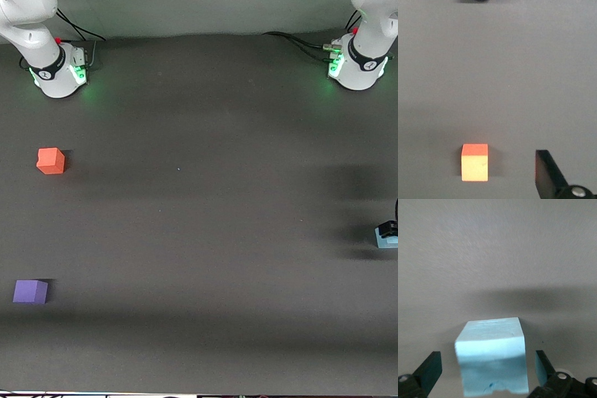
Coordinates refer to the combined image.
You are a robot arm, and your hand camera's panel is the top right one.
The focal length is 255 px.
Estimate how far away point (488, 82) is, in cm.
60.6
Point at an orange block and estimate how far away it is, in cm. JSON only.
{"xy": [474, 162], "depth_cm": 57.4}
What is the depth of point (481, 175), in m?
0.58
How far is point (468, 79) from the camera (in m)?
0.61
